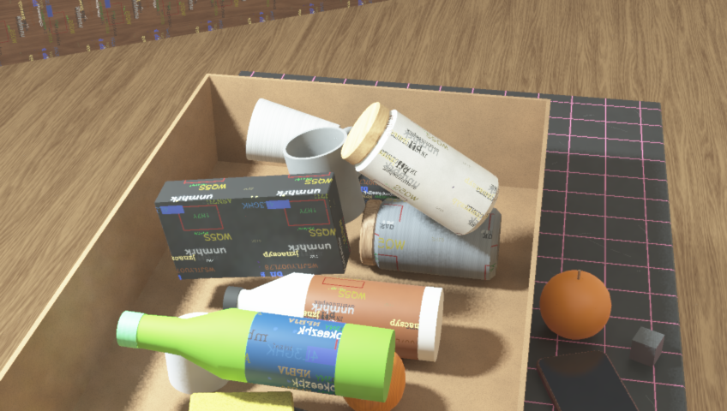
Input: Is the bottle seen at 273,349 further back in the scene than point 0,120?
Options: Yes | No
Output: No
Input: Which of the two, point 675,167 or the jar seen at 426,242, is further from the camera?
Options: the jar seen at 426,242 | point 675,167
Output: point 675,167
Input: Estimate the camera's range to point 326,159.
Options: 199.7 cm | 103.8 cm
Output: 103.8 cm
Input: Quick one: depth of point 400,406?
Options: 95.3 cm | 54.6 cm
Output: 95.3 cm
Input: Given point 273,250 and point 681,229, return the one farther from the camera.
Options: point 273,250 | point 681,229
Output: point 681,229
